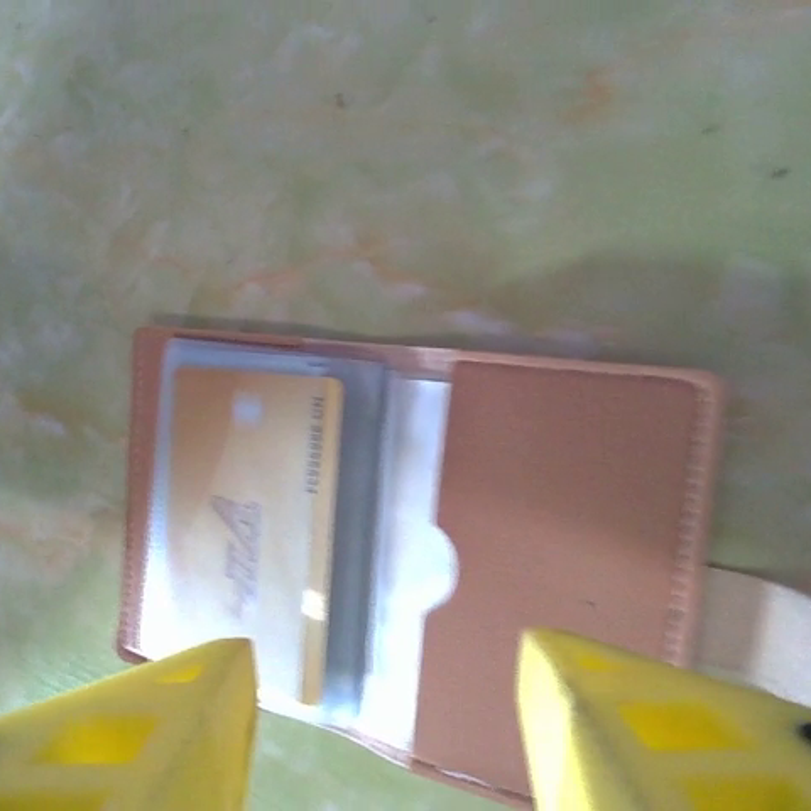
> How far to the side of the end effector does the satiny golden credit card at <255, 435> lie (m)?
left by 0.034 metres
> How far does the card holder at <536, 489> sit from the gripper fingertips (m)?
approx. 0.074 metres
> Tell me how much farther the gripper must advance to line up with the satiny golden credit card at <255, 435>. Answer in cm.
approx. 9.1 centimetres
